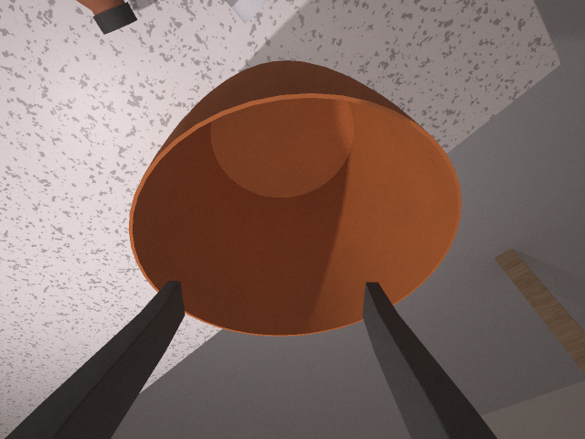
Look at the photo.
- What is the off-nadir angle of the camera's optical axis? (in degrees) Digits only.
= 41
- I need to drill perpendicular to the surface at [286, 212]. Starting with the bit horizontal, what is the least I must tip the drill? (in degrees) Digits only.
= 14
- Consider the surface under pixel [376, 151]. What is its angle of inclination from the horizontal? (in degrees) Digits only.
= 77
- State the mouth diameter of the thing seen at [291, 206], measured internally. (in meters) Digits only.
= 0.23
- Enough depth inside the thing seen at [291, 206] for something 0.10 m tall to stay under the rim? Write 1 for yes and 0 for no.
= 1
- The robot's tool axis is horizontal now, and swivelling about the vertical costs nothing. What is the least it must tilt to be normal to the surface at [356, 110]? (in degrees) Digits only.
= 15
